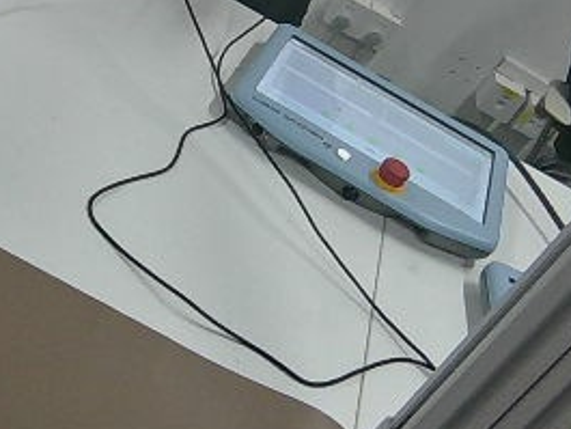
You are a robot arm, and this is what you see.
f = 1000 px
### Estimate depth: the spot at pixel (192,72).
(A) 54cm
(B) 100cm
B

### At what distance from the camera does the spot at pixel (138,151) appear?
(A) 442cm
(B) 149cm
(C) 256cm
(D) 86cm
D

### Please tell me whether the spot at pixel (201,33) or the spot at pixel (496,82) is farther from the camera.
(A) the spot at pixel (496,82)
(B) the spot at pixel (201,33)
A

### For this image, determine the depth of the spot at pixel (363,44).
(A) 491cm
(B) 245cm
B

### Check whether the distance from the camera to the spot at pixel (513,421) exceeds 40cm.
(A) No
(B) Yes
B

